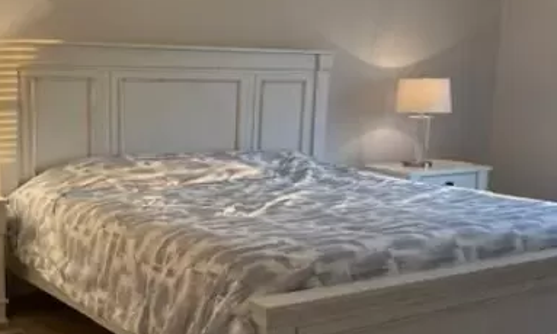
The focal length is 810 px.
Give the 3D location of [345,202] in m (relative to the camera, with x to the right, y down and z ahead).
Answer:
(0.30, 0.16, 3.69)

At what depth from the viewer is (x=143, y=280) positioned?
291 cm

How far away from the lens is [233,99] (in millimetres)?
4755

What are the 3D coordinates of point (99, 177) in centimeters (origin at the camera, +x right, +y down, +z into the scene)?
(-86, 5, 387)

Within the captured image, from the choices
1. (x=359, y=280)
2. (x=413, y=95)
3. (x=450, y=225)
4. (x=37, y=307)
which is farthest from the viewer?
(x=413, y=95)

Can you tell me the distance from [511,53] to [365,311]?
12.8 feet

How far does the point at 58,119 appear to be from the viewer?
4142 millimetres

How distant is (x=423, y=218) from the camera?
10.8 feet

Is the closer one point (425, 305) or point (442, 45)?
point (425, 305)

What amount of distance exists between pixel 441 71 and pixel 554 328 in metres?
2.90

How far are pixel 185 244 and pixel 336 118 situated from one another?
2.73 metres

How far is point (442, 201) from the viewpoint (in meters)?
3.79

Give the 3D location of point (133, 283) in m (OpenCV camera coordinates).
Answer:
(-0.54, 0.43, 2.97)

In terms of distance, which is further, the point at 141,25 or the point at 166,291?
the point at 141,25

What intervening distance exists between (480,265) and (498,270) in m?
0.07

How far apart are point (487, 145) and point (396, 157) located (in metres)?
0.88

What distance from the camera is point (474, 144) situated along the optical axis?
612 centimetres

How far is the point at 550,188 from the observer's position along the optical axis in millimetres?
5759

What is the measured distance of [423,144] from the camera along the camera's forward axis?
579 cm

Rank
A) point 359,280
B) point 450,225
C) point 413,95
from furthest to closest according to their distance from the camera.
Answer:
point 413,95 → point 450,225 → point 359,280

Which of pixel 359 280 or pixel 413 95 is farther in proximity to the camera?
pixel 413 95

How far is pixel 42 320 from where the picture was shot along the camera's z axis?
387 cm

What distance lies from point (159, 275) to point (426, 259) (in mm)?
938
